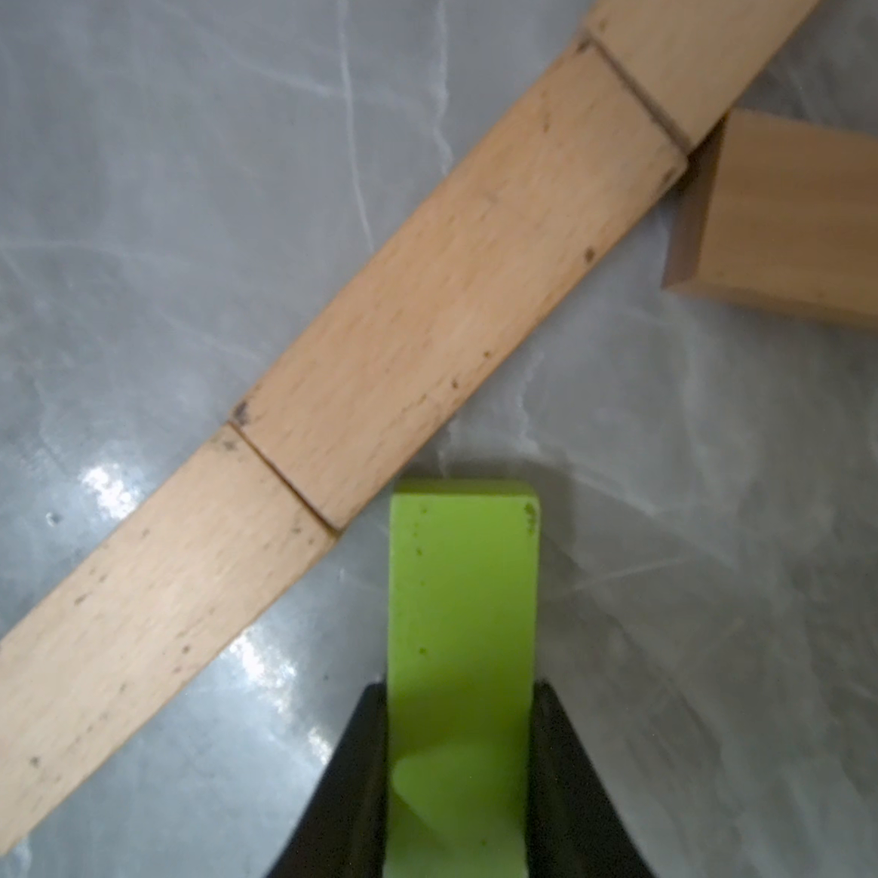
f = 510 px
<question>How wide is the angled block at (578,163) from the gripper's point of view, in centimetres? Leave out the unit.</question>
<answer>2.4</answer>
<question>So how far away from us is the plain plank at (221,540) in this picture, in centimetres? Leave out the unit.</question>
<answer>7.9</answer>
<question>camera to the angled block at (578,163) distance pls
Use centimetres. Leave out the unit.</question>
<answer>7.5</answer>
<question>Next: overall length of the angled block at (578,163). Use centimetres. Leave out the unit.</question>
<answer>7.4</answer>
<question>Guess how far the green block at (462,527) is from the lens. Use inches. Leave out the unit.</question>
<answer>3.2</answer>
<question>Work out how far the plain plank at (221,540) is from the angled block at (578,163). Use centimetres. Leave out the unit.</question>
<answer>7.6</answer>
